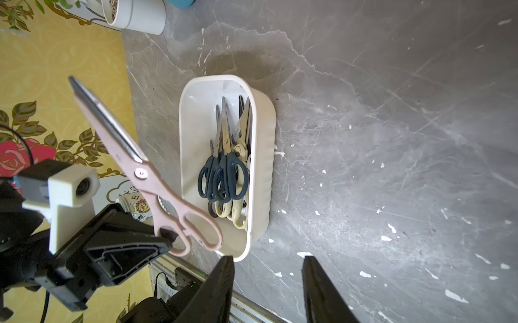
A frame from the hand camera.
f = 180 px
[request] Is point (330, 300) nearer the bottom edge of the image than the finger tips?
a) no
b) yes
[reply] b) yes
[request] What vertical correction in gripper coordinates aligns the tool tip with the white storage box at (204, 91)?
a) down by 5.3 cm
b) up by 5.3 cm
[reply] b) up by 5.3 cm
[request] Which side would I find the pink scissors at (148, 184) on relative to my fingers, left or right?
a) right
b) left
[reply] b) left
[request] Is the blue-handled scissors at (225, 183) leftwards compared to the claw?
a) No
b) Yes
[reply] b) Yes
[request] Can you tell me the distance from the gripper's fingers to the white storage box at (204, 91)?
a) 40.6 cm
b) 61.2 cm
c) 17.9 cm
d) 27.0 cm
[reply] d) 27.0 cm
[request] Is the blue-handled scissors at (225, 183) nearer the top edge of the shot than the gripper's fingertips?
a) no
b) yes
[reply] b) yes
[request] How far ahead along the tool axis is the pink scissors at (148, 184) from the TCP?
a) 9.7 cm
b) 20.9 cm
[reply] a) 9.7 cm
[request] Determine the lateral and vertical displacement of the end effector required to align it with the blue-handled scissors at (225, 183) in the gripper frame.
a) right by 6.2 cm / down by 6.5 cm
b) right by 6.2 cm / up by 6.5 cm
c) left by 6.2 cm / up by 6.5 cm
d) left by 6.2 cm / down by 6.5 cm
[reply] d) left by 6.2 cm / down by 6.5 cm
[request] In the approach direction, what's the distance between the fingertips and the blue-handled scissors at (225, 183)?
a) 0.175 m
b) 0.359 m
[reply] a) 0.175 m
